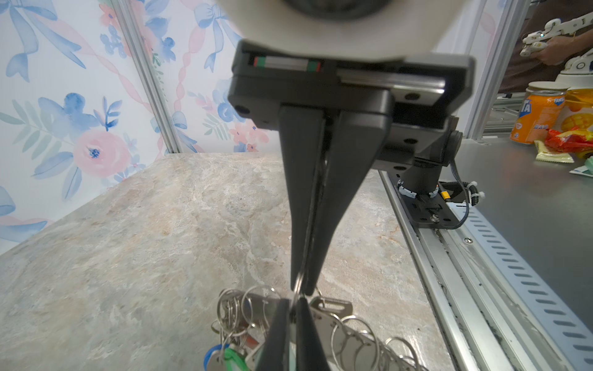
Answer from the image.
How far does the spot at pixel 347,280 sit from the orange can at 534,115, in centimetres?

63.2 cm.

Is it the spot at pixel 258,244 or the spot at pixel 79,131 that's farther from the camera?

The spot at pixel 79,131.

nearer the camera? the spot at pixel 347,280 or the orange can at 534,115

The spot at pixel 347,280.

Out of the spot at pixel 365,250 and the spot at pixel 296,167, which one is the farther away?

The spot at pixel 365,250.

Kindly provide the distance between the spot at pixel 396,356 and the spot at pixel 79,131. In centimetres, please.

75.3 cm.

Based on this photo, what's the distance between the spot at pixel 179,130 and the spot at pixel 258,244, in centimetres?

64.6 cm.

